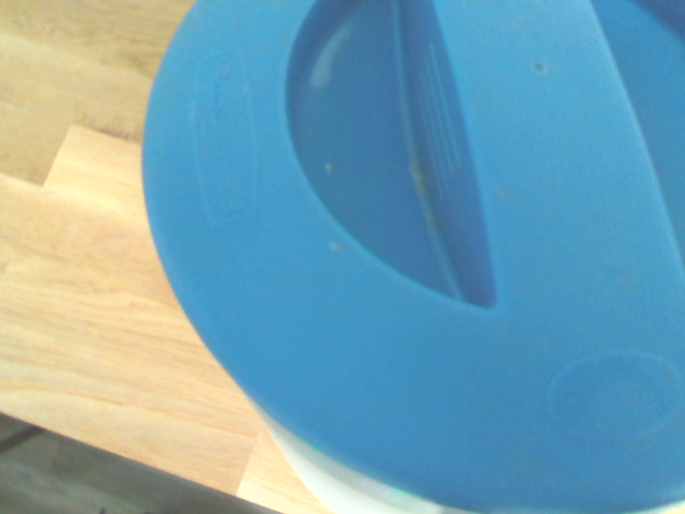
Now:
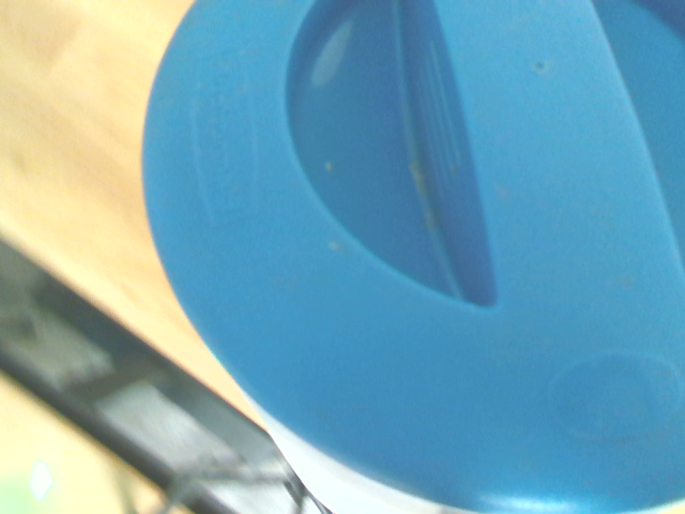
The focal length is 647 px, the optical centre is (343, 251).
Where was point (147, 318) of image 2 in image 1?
out of view
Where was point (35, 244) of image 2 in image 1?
out of view
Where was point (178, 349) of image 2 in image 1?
out of view
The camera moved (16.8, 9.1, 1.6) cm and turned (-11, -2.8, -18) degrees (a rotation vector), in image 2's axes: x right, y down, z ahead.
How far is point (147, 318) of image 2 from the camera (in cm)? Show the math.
In image 1: out of view, so can't triangulate
Estimated depth ≈ 42.1 cm
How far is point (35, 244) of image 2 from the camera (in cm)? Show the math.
In image 1: out of view, so can't triangulate
Estimated depth ≈ 42.4 cm
